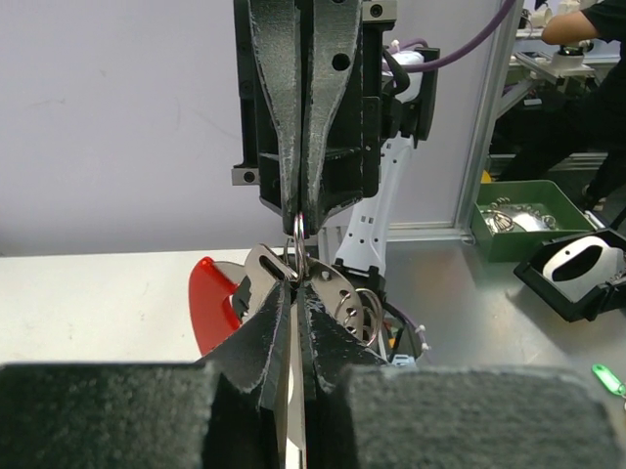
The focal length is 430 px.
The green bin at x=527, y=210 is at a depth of 0.91 m.
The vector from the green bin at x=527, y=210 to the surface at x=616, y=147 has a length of 1.10 m.
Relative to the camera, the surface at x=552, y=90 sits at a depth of 2.06 m.
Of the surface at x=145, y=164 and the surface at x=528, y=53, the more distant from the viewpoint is the surface at x=528, y=53.
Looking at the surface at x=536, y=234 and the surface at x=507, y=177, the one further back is the surface at x=507, y=177.
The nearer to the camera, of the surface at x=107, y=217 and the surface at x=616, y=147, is the surface at x=107, y=217.
